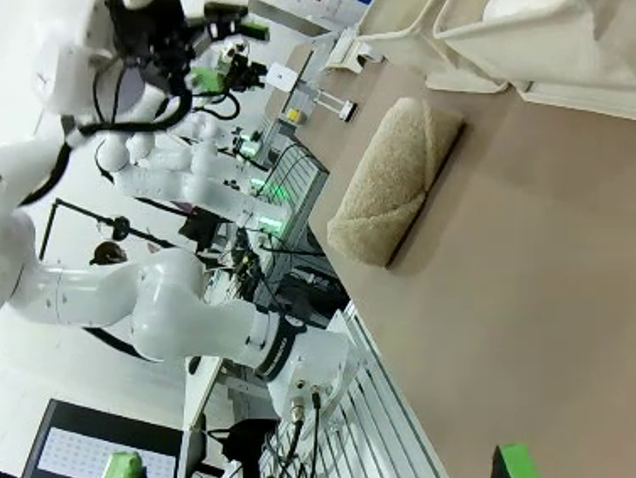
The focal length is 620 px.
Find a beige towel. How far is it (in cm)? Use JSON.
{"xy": [410, 146], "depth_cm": 69.6}
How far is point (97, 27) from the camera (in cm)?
63.5
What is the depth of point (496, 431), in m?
0.450
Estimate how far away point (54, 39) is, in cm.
67.4
